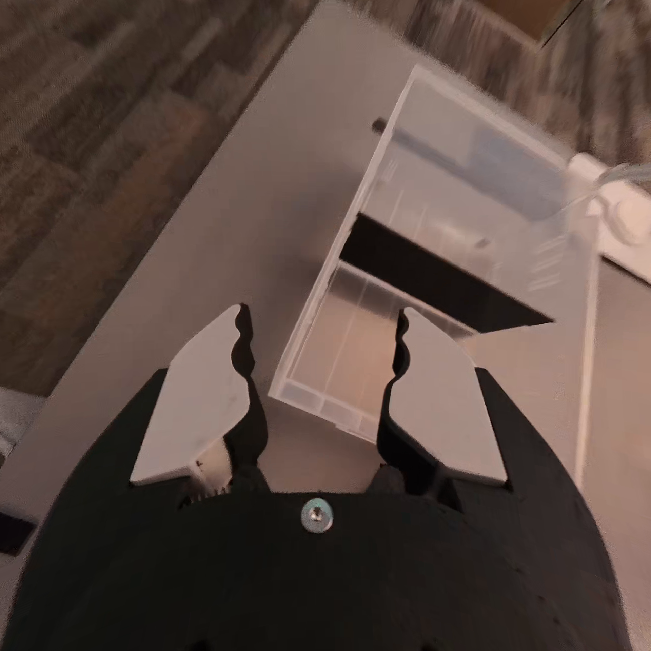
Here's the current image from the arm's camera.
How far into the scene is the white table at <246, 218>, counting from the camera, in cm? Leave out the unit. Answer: 27.1
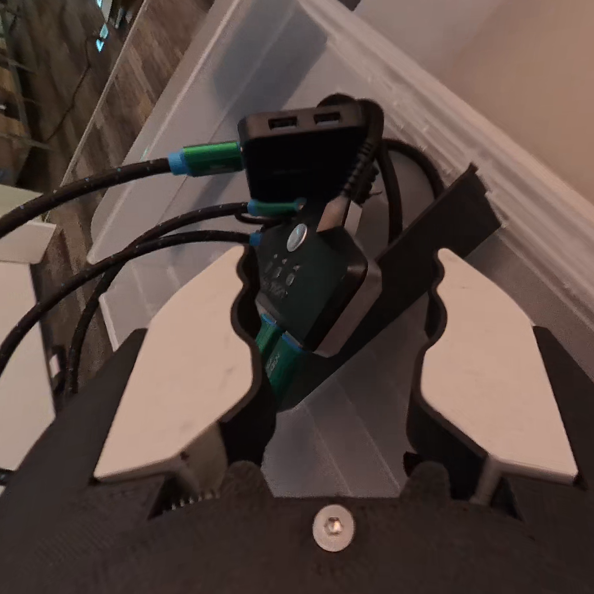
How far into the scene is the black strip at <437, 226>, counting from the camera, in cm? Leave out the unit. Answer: 15.1
